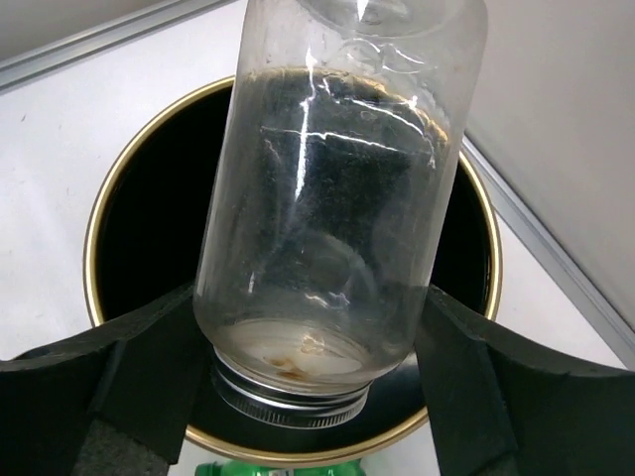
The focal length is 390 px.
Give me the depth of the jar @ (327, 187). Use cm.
11.5
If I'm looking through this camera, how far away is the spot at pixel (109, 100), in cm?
52.3
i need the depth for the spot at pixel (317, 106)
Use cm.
11.7
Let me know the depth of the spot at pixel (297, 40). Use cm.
12.1
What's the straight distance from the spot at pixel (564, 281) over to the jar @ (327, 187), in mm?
496
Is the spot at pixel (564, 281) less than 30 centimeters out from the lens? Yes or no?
No
